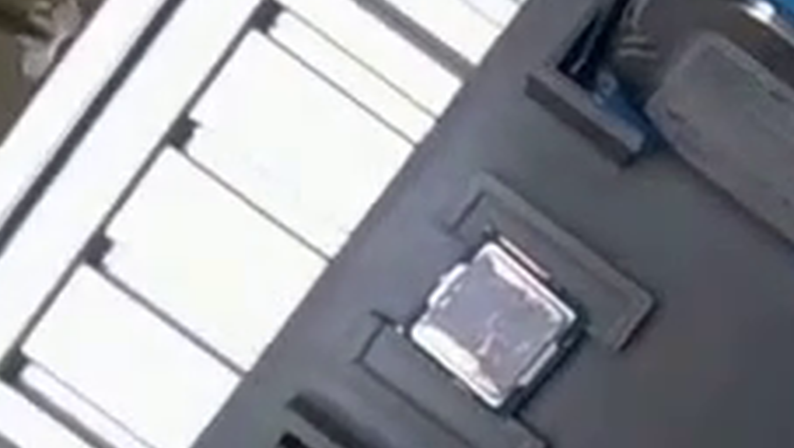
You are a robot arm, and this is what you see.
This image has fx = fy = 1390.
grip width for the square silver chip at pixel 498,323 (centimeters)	3.7
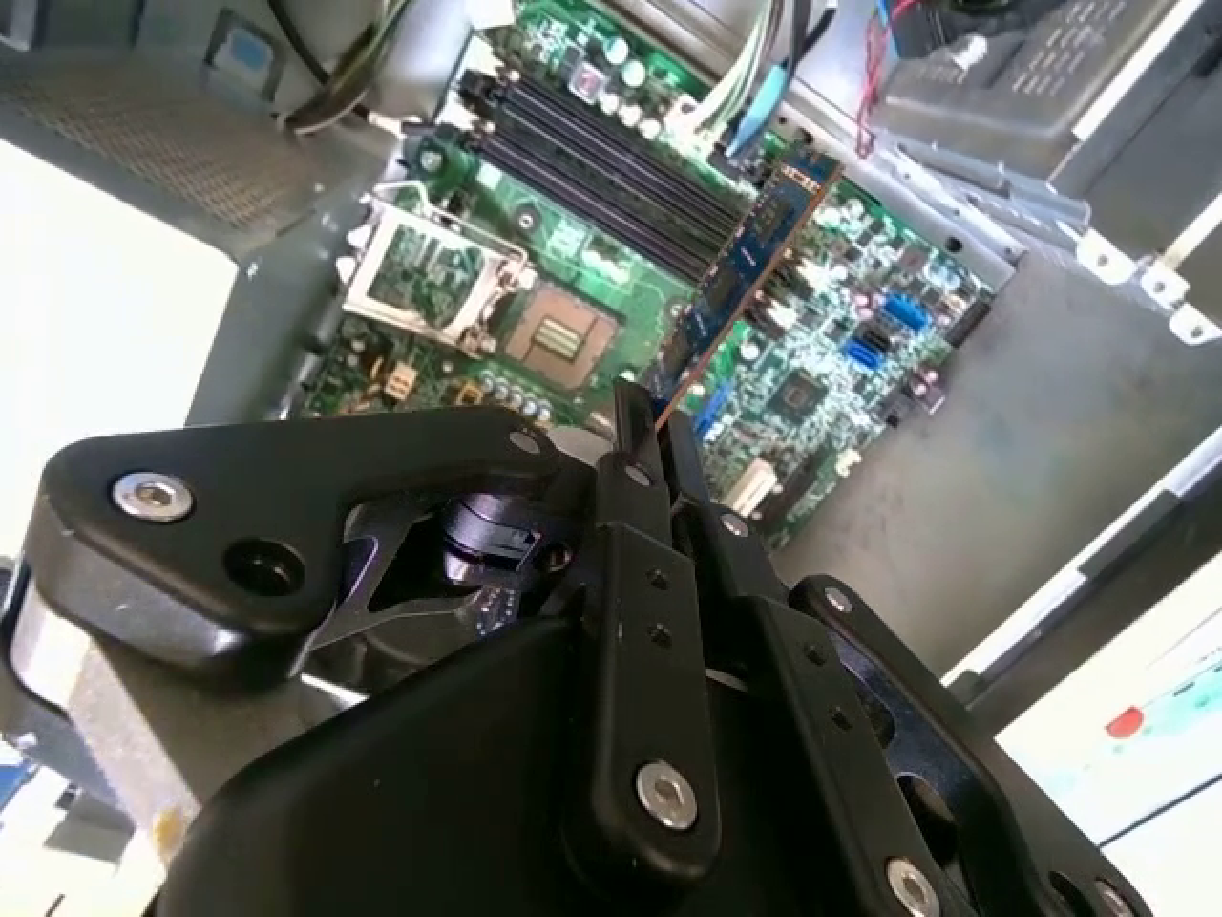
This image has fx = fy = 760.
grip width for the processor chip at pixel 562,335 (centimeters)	3.9
